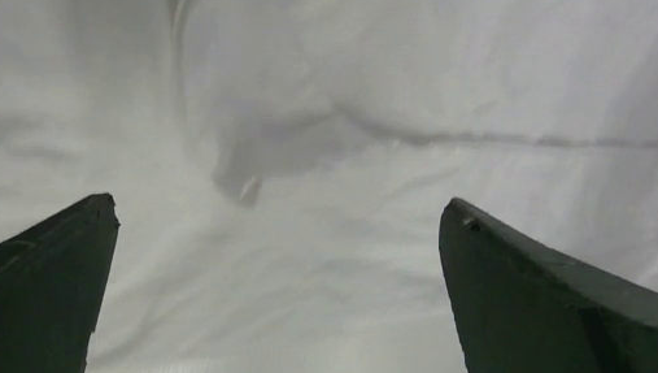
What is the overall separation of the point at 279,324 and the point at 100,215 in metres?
0.19

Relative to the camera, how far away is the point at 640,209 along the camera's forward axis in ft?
1.50

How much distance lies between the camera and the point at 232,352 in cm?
30.0

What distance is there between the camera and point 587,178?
39.4 cm

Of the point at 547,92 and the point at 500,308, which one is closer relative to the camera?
the point at 500,308

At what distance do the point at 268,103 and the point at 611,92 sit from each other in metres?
0.24

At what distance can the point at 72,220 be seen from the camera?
119 mm

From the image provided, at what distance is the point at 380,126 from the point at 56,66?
151 millimetres

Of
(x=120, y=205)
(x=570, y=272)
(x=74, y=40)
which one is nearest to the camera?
(x=570, y=272)

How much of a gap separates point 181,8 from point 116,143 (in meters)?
0.06

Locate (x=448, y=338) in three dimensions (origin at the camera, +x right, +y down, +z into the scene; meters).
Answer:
(0.081, 0.104, 0.405)

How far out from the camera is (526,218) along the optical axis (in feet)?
1.25

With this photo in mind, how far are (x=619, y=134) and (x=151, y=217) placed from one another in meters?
0.31

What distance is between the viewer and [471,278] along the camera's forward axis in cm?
12.8

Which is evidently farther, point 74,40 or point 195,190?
point 195,190

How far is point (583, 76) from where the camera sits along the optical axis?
337mm

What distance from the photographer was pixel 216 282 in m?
0.27

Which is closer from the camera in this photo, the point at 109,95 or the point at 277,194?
the point at 109,95

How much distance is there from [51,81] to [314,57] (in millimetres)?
105

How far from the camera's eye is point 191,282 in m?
0.26

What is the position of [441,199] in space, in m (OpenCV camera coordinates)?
(0.062, 0.007, 0.326)

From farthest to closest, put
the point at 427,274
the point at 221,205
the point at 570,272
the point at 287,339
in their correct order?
1. the point at 427,274
2. the point at 287,339
3. the point at 221,205
4. the point at 570,272

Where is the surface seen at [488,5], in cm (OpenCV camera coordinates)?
(7.6, -8.7, 27.1)
